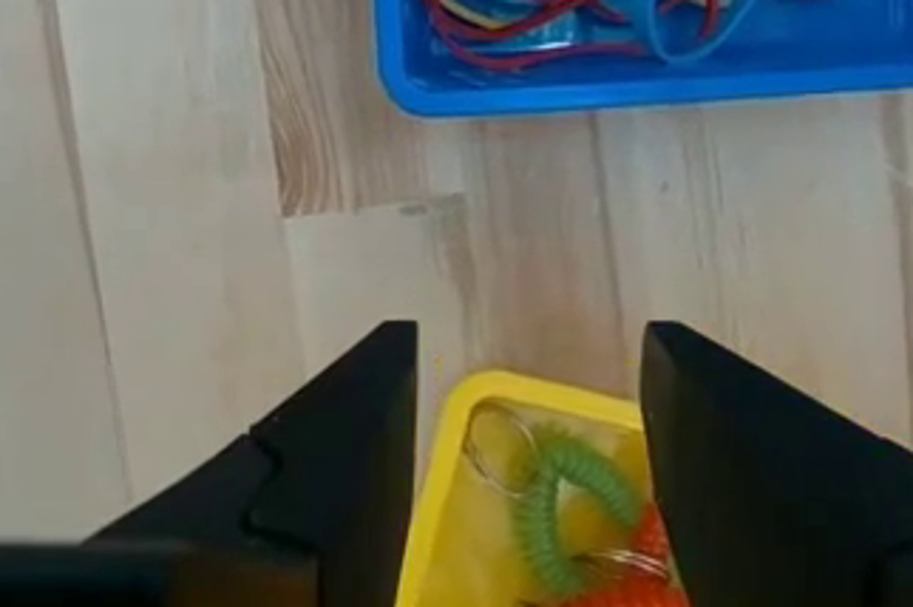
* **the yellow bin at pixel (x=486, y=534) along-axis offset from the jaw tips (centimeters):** 8.7
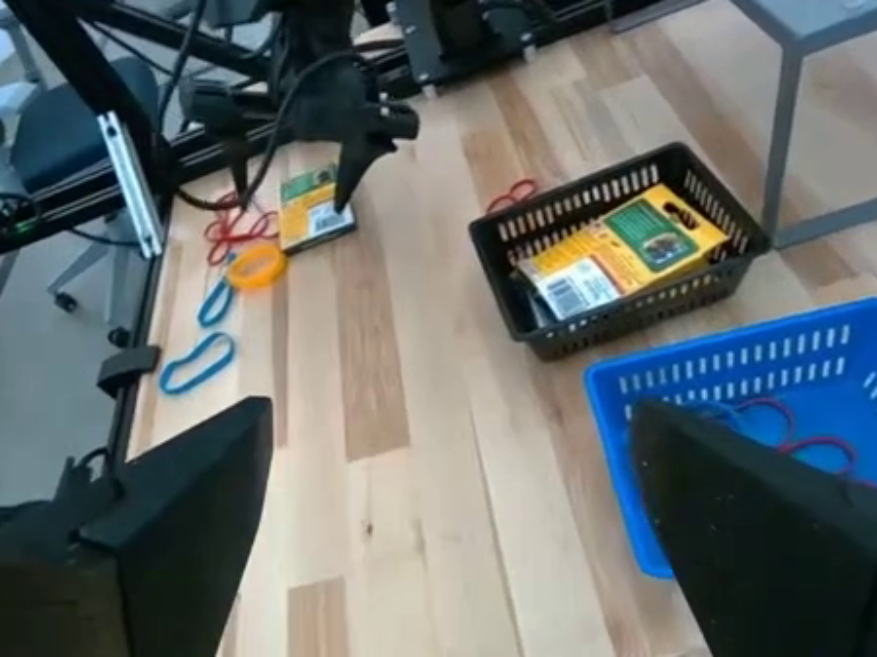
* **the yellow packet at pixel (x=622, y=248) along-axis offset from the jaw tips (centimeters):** 30.6
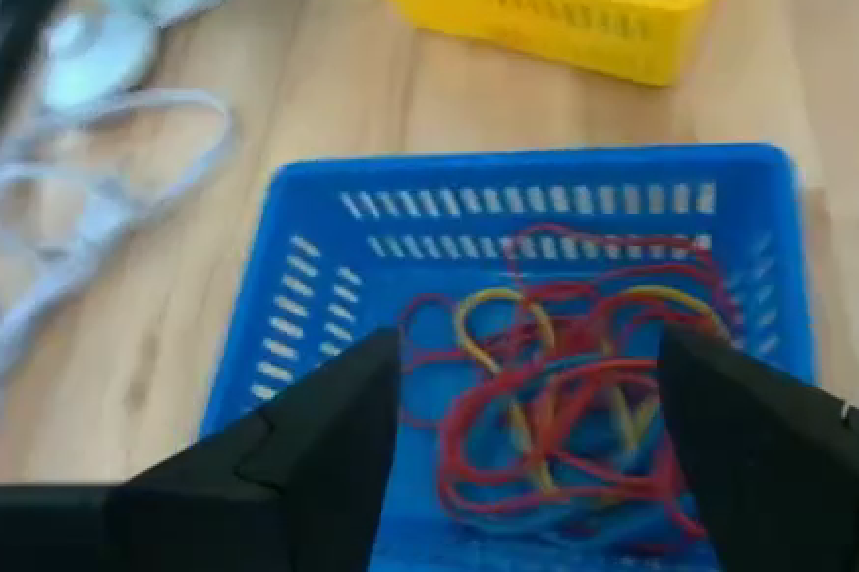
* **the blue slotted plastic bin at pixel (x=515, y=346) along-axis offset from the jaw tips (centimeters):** 9.1
